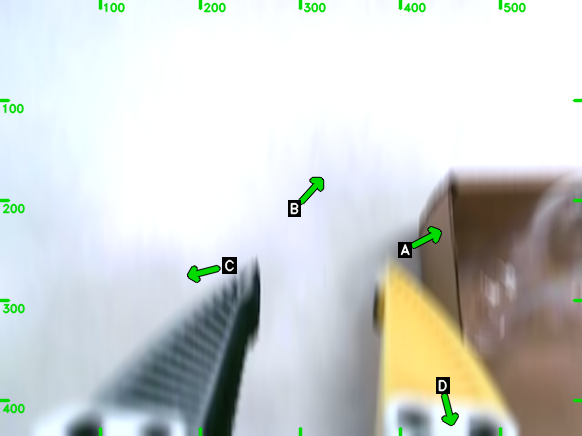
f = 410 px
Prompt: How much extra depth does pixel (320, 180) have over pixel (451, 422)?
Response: About 136 millimeters.

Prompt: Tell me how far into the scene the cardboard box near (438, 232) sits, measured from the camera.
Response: About 157 millimeters.

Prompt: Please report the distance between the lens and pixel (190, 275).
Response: About 199 millimeters.

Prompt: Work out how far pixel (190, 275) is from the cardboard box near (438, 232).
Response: About 114 millimeters.

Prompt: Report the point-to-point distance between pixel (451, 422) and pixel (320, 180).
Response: About 147 millimeters.

